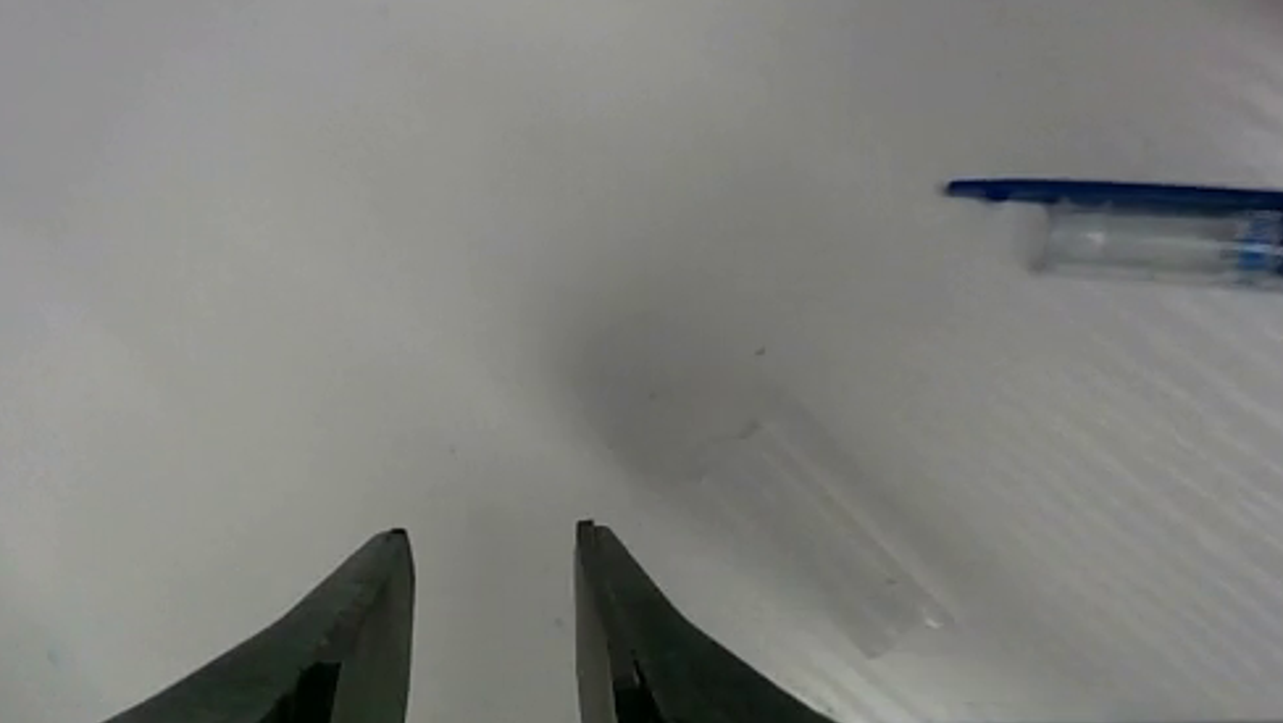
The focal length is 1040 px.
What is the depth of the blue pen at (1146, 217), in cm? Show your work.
Physical size ≈ 1.3 cm
Endpoints: (1144, 278), (1148, 184)
Size in pixels = √((1148 - 1144)² + (278 - 184)²) = 94 px
Depth = focal length · physical size / size in pixels = 1040 · 1.3 / 94 = 14.4 cm
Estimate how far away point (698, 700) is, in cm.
8.3
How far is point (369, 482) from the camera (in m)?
0.215
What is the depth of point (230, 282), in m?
0.226
